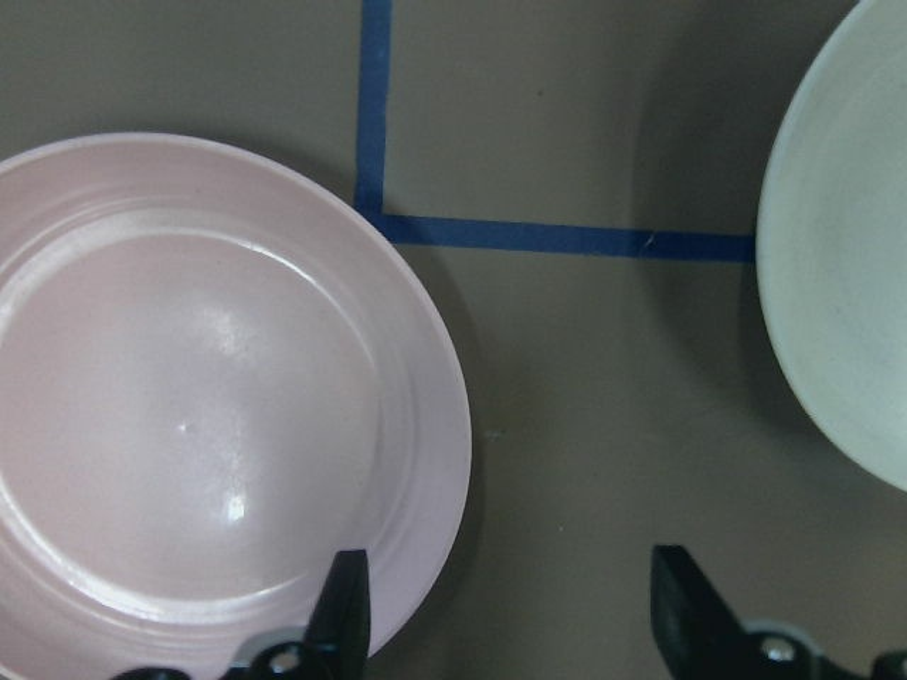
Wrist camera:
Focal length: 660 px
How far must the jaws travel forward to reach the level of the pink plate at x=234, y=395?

3.1 inches.

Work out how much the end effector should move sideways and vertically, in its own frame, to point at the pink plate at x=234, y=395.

3.7 inches left, 1.2 inches up.

